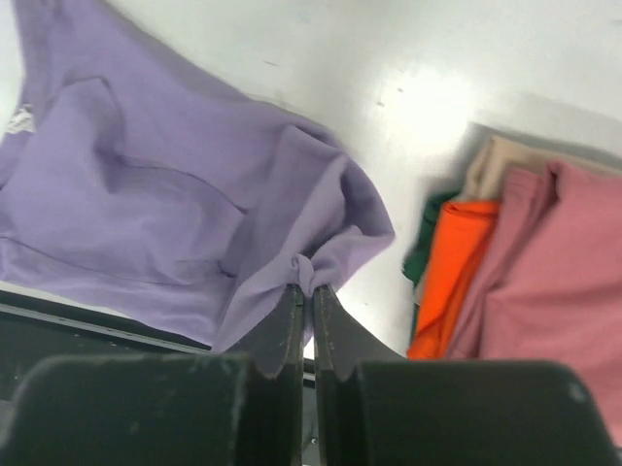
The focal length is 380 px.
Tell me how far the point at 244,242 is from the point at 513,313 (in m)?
0.215

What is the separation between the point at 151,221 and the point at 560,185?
0.978ft

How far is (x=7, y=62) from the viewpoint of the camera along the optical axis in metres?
0.283

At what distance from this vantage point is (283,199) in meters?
0.297

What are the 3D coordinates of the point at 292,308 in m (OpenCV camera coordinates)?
(-0.006, 0.020, 0.107)

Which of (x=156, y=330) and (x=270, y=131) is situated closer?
(x=270, y=131)

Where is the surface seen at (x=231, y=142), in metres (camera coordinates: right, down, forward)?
(-0.063, -0.074, 0.293)

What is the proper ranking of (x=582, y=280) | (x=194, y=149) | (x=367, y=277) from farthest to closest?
(x=367, y=277) > (x=194, y=149) > (x=582, y=280)

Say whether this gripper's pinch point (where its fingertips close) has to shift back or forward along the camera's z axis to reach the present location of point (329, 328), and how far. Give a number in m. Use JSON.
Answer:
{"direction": "back", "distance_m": 0.059}

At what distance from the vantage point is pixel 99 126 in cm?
28.5

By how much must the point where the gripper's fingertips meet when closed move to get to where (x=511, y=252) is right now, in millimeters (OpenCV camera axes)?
(132, -7, 97)

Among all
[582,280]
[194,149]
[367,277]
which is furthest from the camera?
[367,277]

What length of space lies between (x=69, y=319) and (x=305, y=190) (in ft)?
0.973

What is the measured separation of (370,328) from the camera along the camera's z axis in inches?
14.89

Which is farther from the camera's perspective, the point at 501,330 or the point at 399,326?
the point at 399,326

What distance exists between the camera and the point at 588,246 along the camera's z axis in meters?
0.239

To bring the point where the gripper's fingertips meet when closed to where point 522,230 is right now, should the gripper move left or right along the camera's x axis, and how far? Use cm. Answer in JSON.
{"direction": "right", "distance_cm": 13.6}

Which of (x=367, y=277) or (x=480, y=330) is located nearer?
(x=480, y=330)

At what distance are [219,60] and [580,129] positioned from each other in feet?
0.888

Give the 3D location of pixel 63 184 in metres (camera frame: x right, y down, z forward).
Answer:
(-0.205, -0.043, 0.308)

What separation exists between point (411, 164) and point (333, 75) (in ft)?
0.296

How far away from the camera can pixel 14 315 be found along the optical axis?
38.9 centimetres

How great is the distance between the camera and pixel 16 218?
0.330 meters

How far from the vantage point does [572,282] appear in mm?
253

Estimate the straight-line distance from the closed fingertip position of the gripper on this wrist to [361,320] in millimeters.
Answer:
238

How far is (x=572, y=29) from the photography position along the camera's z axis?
0.821 ft

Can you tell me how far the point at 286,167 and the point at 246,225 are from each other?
65 mm
